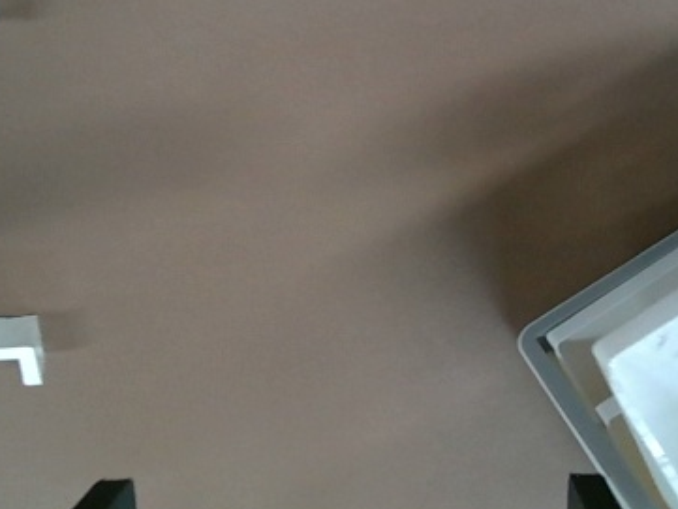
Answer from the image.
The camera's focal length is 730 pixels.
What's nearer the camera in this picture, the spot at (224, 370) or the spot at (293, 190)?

The spot at (293, 190)

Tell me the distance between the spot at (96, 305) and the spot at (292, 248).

101 mm

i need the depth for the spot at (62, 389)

401 mm

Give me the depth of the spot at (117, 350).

396 mm

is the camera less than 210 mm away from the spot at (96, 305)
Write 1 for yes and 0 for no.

0

